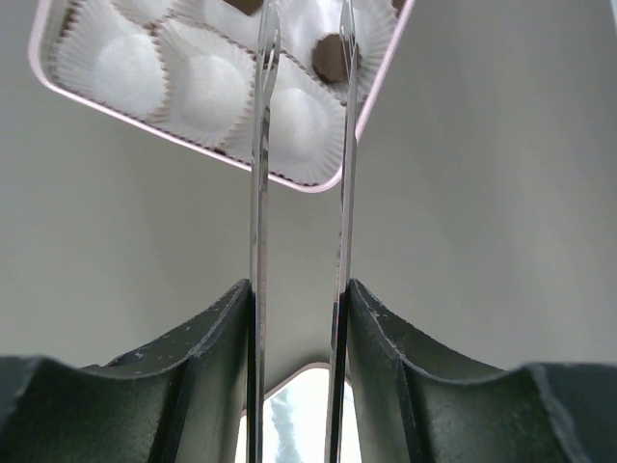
Imagine arms parked at each side of the frame. Which arm, right or left, would need to stretch less to reach the paper cup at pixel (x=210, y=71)? Answer: left
If the gripper and the paper cup were listed in the camera's left-to-right order, would the paper cup come last? Answer: no
